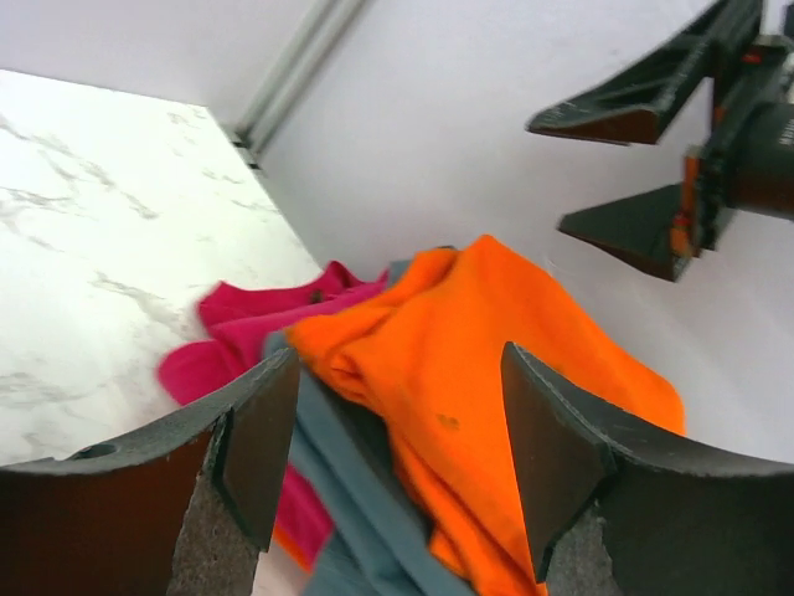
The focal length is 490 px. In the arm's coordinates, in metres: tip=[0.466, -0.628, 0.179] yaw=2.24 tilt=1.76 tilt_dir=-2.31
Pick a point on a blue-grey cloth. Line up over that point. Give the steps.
Blue-grey cloth: at (376, 555)
Spot straight below the gripper: (183, 552)
Offset right in the picture ≈ 0.053 m
Offset up in the picture ≈ -0.014 m
Picture right, in the arm's axes = (cos(yaw), sin(yaw)) = (cos(2.24), sin(2.24)) = (-0.620, 0.784)
Picture up, in the arm's axes = (-sin(yaw), cos(yaw)) = (-0.784, -0.620)
Move = offset right * picture right + offset up * picture up = 0.053 * (-0.620, 0.784) + (-0.014) * (-0.784, -0.620) = (-0.022, 0.050) m
Target = tip + move = (0.466, -0.628) + (-0.022, 0.050) = (0.444, -0.578) m
Distance to move = sqrt((-0.022)^2 + 0.050^2) = 0.055 m
Lined up before the move (within 0.02 m)? 0.055 >= 0.02, so no
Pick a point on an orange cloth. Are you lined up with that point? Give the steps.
Orange cloth: at (412, 354)
Spot straight below the gripper: (183, 552)
Offset right in the picture ≈ 0.028 m
Offset up in the picture ≈ 0.044 m
Picture right, in the arm's axes = (cos(yaw), sin(yaw)) = (cos(2.24), sin(2.24)) = (-0.620, 0.784)
Picture up, in the arm's axes = (-sin(yaw), cos(yaw)) = (-0.784, -0.620)
Move = offset right * picture right + offset up * picture up = 0.028 * (-0.620, 0.784) + 0.044 * (-0.784, -0.620) = (-0.052, -0.005) m
Target = tip + move = (0.466, -0.628) + (-0.052, -0.005) = (0.414, -0.633) m
Distance to move = sqrt((-0.052)^2 + (-0.005)^2) = 0.052 m
Lined up (within 0.02 m)? 0.052 >= 0.02, so no
